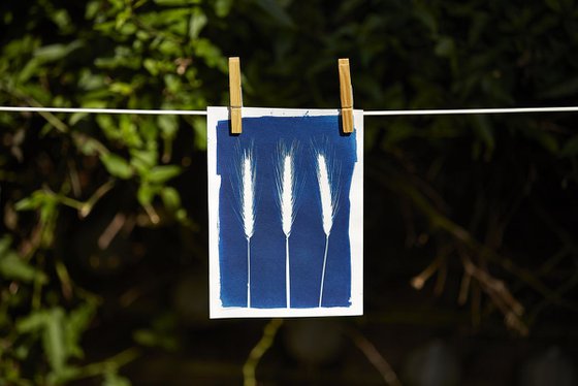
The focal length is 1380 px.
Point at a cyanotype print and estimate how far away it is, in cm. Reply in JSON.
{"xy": [284, 215], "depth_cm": 132.6}
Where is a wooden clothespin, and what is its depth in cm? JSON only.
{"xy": [235, 95], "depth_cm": 130.8}
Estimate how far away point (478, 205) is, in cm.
187.6
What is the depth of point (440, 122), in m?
1.694
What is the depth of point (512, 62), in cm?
166.7
